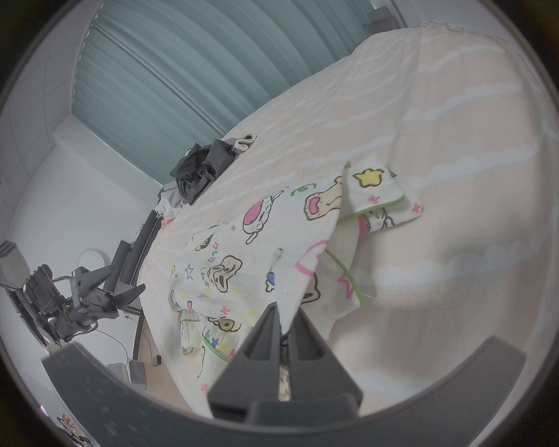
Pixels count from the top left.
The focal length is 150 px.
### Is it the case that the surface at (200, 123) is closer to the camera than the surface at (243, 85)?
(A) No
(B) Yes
(A) No

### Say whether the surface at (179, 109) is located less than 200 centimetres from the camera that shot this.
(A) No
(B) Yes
(B) Yes

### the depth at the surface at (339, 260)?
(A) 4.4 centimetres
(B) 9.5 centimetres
(B) 9.5 centimetres

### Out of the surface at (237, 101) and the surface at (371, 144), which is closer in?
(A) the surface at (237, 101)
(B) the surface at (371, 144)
(B) the surface at (371, 144)

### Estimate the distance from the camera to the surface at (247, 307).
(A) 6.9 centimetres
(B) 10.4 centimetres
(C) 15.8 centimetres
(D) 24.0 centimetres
(B) 10.4 centimetres

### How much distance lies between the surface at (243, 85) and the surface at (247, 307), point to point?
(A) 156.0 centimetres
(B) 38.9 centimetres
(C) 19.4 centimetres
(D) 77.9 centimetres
(A) 156.0 centimetres

